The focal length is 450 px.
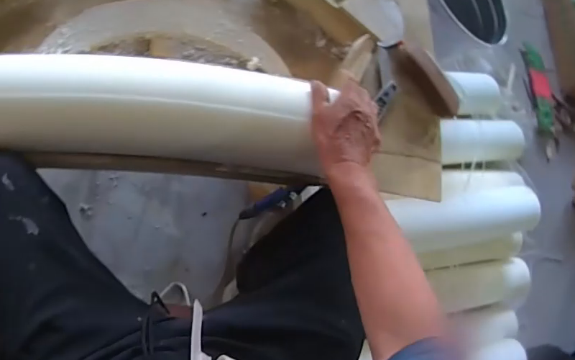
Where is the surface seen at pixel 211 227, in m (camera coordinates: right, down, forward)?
(-0.185, 0.114, 1.065)

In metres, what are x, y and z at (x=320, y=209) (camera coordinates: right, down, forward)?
(0.048, 0.042, 0.654)

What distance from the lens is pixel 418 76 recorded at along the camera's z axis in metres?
0.85

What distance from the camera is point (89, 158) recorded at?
528 mm

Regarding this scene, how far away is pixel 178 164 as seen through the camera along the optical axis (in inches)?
22.97

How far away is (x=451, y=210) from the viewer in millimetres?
1155

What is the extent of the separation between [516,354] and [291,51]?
3.707 ft

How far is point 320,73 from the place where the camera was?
30.29 inches

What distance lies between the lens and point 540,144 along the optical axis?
161.8 centimetres

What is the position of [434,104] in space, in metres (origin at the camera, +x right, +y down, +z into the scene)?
(0.305, -0.165, 0.872)

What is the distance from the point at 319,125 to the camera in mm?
557

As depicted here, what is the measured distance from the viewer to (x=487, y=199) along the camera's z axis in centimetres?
118.9

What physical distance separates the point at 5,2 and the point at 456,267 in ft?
4.04

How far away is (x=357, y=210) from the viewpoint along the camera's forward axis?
1.638 ft
